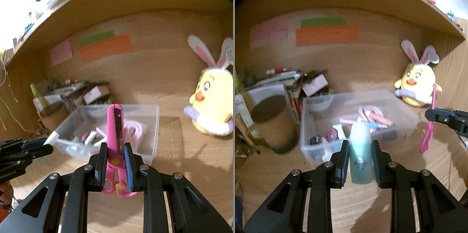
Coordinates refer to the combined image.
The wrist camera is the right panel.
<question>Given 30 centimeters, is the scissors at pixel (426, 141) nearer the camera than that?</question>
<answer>Yep.</answer>
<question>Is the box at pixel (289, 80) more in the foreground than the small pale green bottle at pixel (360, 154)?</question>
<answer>Nope.</answer>
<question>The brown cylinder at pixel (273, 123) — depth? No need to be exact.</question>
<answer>About 17 centimeters.</answer>
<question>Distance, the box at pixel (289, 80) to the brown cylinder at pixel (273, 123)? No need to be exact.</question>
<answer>About 11 centimeters.</answer>
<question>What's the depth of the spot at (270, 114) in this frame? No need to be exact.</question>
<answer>About 16 centimeters.</answer>
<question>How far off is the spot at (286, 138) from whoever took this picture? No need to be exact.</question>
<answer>About 21 centimeters.</answer>
